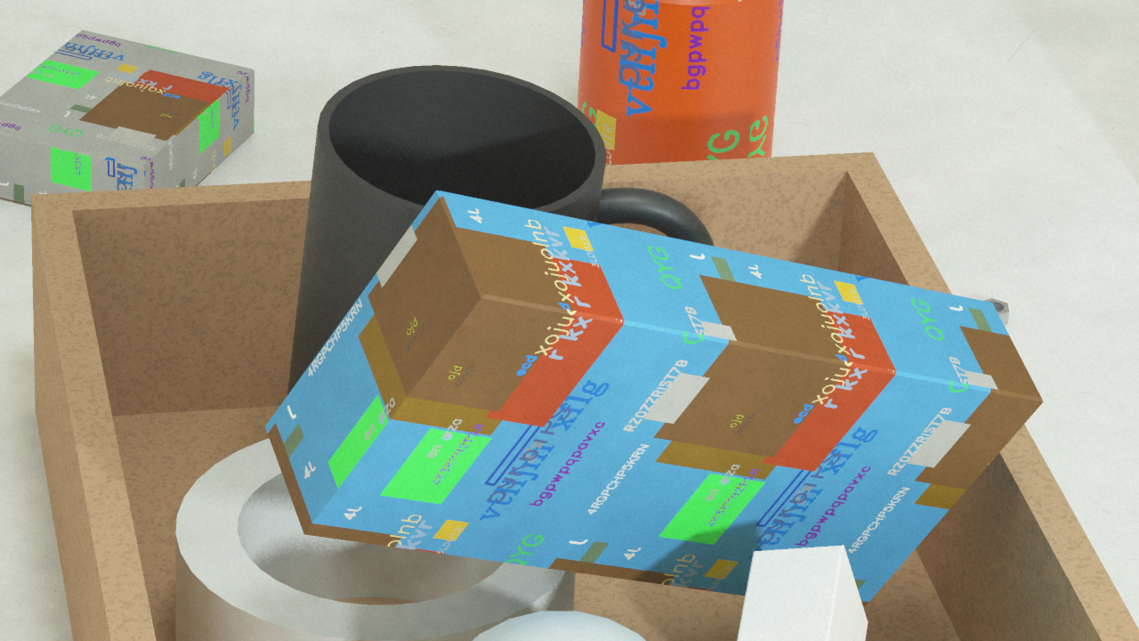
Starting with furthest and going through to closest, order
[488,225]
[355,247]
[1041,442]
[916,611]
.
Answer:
1. [1041,442]
2. [916,611]
3. [355,247]
4. [488,225]

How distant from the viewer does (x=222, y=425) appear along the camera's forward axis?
1.262m

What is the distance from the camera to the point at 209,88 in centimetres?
140.9

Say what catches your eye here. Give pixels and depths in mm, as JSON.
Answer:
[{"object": "box", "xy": [641, 404], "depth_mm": 1026}]

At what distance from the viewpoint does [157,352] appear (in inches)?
49.46

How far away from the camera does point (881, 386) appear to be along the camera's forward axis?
1053 millimetres

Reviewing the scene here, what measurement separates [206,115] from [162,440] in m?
0.177

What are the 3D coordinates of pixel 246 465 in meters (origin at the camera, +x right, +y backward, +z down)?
(-0.090, -1.153, 0.040)

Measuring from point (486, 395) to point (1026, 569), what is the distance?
18.7 cm

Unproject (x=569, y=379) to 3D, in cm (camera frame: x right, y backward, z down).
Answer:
(0.0, -101.0, 1.4)

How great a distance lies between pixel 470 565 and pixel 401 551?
0.072 feet

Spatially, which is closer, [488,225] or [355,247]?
[488,225]

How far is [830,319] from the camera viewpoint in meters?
1.052

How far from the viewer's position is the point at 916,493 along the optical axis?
109.4 cm

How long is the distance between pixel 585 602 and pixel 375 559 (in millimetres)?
62

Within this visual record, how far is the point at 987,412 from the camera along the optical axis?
1.077 m

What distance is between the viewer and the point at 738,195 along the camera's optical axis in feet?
4.163

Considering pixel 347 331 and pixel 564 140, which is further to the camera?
pixel 564 140
